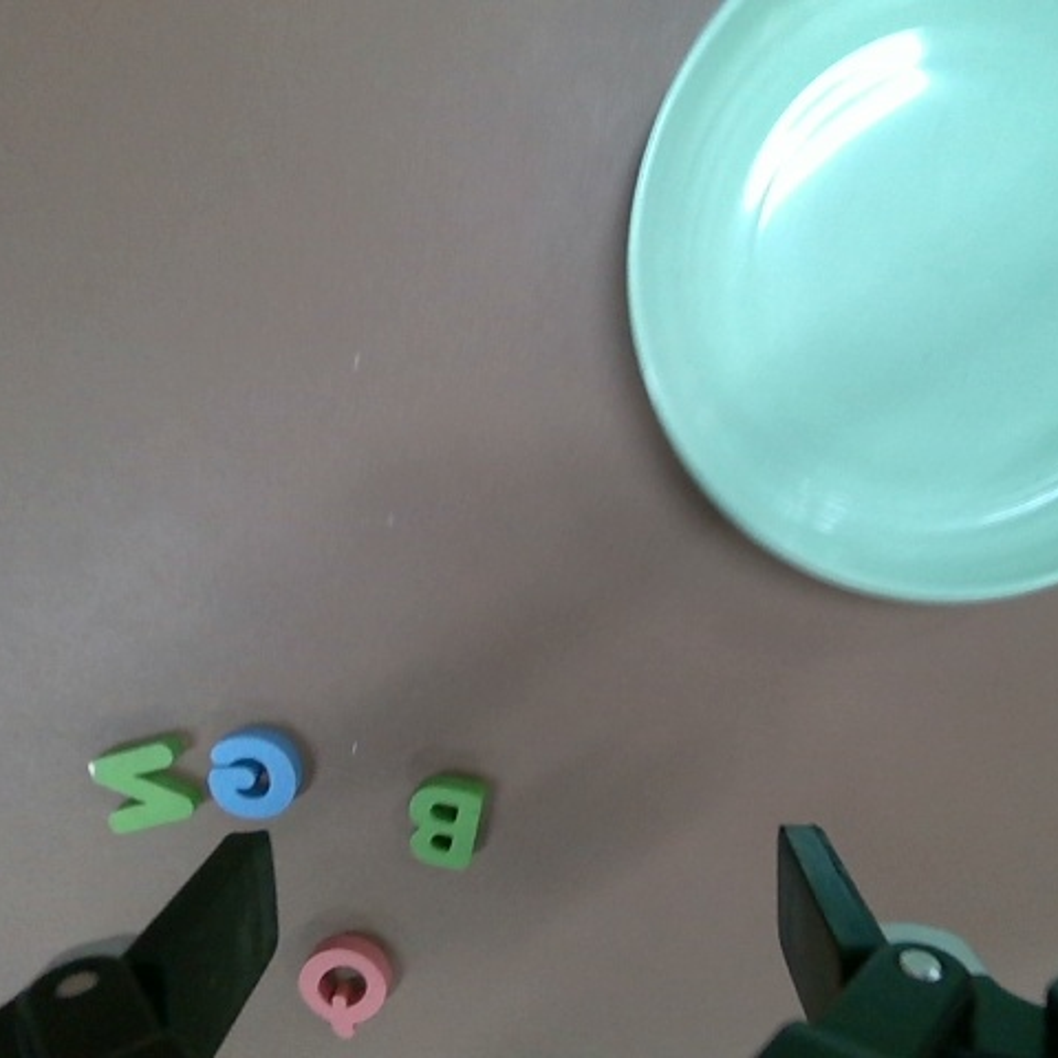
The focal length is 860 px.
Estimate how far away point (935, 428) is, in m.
0.270
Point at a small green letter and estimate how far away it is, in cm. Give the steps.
Position in the image: (448, 805)
Opposite edges: (410, 813), (480, 827)
Size in the image = √((480 - 410)² + (827 - 813)²) = 71 px
True size ≈ 2.5 cm
Distance from the camera = focal length · true size / size in the image = 860 · 2.5 / 71 = 30.3 cm
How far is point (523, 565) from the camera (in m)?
0.285
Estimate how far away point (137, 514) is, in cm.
28.4
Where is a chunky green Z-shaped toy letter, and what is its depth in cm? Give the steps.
Position in the image: (133, 770)
Opposite edges: (132, 746), (160, 823)
Size in the image = √((160 - 132)² + (823 - 746)²) = 82 px
True size ≈ 3.0 cm
Distance from the camera = focal length · true size / size in the image = 860 · 3.0 / 82 = 31.5 cm
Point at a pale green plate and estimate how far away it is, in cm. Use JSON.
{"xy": [957, 258], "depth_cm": 26.0}
